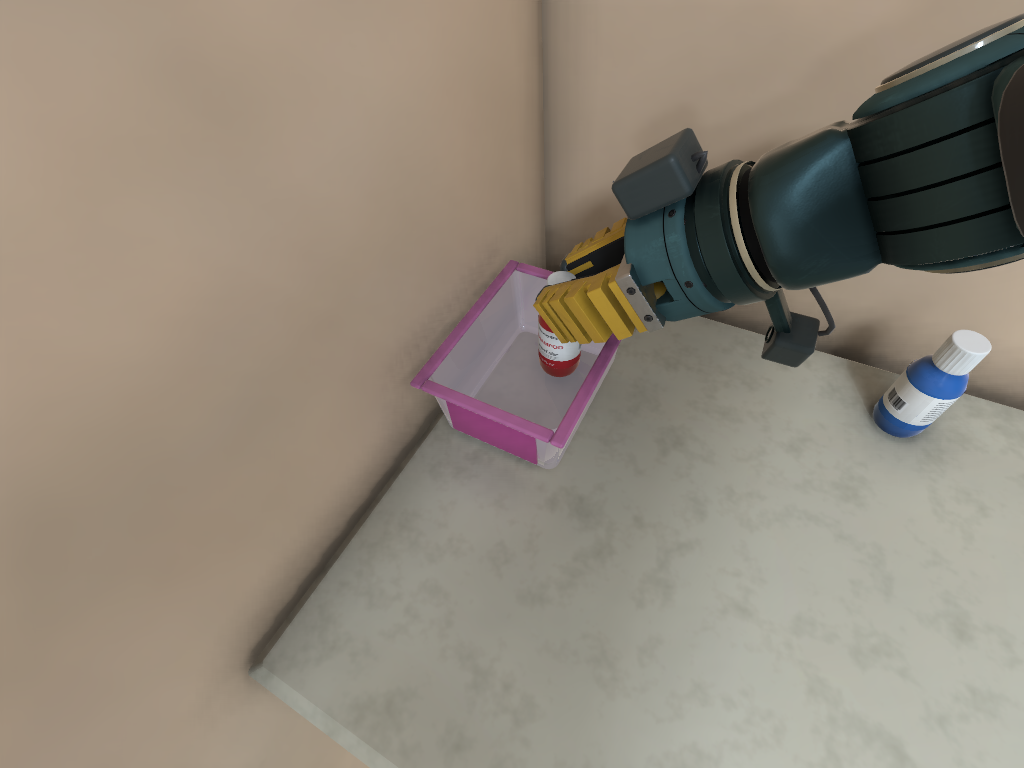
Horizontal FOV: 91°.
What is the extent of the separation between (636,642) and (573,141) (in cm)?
35.9

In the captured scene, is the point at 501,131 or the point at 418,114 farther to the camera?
the point at 501,131

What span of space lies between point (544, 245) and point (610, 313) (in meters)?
0.24

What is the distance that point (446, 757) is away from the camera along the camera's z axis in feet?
0.84

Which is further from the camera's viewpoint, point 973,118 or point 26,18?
point 973,118

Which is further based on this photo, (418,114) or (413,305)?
(413,305)

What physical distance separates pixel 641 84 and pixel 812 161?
192mm

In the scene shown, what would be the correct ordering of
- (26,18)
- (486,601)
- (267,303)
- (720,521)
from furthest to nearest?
(720,521), (486,601), (267,303), (26,18)

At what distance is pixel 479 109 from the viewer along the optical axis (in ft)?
1.03

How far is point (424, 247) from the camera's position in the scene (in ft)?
1.03

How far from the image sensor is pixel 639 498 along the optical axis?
336 mm

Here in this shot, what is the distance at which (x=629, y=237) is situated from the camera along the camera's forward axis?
0.26 metres

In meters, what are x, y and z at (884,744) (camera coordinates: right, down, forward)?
(0.185, 0.179, 0.248)

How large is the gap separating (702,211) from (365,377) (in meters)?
0.21

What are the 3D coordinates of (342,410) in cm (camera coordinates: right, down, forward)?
(-10.1, 1.6, 29.6)

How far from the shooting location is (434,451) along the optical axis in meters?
0.37

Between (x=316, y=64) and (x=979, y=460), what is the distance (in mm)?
455

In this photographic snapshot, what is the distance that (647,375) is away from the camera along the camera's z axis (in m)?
0.40

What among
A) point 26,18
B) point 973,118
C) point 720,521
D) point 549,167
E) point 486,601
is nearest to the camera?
point 26,18

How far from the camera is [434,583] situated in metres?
0.31

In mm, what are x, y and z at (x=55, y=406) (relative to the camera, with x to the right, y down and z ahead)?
(-149, 7, 163)

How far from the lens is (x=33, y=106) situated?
134 mm

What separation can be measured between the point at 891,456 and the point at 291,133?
40.7cm
